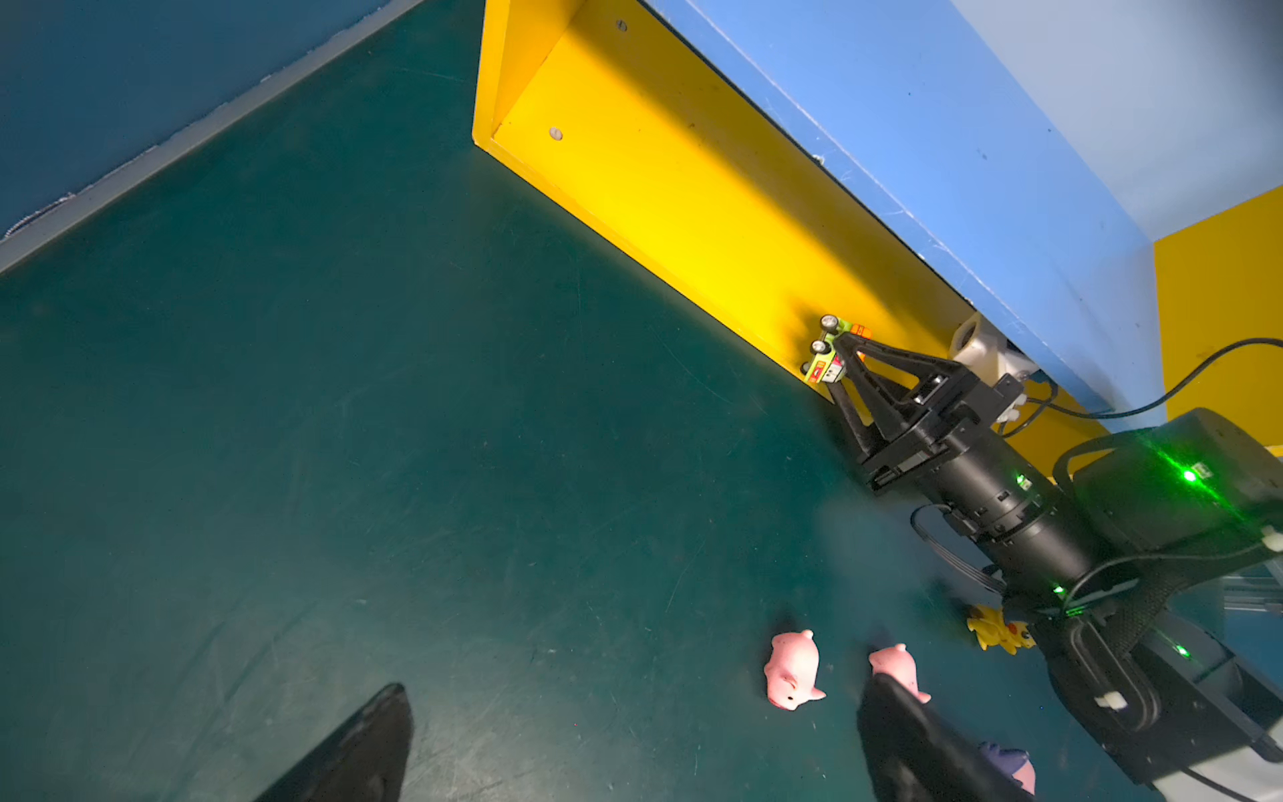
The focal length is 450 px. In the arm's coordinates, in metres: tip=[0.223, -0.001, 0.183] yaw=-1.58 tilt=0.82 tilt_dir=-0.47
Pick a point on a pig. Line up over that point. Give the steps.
Pig: at (790, 670)
Where the gripper would land: (498, 608)
Error right in the picture ≈ 0.182 m
Error up in the picture ≈ -0.040 m
Picture right, in the arm's axes = (cos(yaw), sin(yaw)) = (cos(-1.58), sin(-1.58)) = (-0.009, -1.000)
Picture up, in the arm's axes = (-sin(yaw), cos(yaw)) = (1.000, -0.009)
Move = error right · picture right + error up · picture up = 0.182 · (-0.009, -1.000) + (-0.040) · (1.000, -0.009) = (-0.042, -0.182) m
New position = tip + move = (0.223, -0.001) + (-0.042, -0.182) = (0.181, -0.183) m
Distance to move = √((-0.042)² + (-0.182)²) = 0.187 m
Lined up to begin with (within 0.02 m)? 0.187 ≥ 0.02, so no
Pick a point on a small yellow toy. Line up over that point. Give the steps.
Small yellow toy: at (982, 616)
Where the gripper would land: (498, 608)
Error right in the picture ≈ 0.404 m
Error up in the picture ≈ -0.021 m
Picture right, in the arm's axes = (cos(yaw), sin(yaw)) = (cos(-1.58), sin(-1.58)) = (-0.009, -1.000)
Picture up, in the arm's axes = (-sin(yaw), cos(yaw)) = (1.000, -0.009)
Move = error right · picture right + error up · picture up = 0.404 · (-0.009, -1.000) + (-0.021) · (1.000, -0.009) = (-0.025, -0.404) m
New position = tip + move = (0.223, -0.001) + (-0.025, -0.404) = (0.198, -0.405) m
Distance to move = √((-0.025)² + (-0.404)²) = 0.405 m
Lined up to begin with (within 0.02 m)? 0.405 ≥ 0.02, so no
